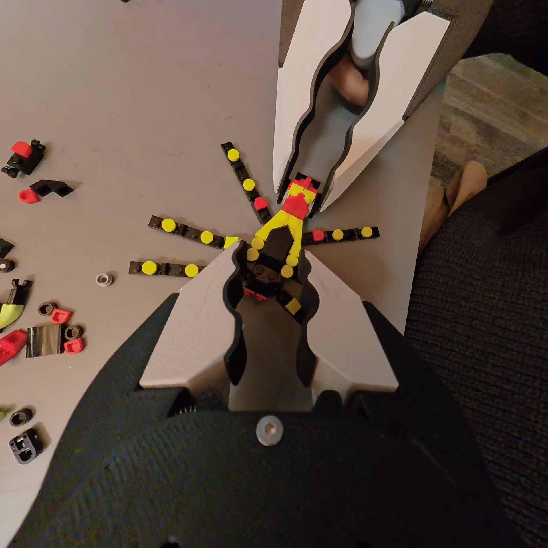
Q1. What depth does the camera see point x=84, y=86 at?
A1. ~0.160 meters

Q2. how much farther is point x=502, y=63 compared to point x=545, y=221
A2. ~1.267 meters

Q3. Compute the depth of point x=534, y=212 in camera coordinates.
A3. ~0.178 meters

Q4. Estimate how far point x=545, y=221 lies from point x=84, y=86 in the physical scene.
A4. ~0.343 meters

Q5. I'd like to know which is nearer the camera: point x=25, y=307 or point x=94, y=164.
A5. point x=25, y=307

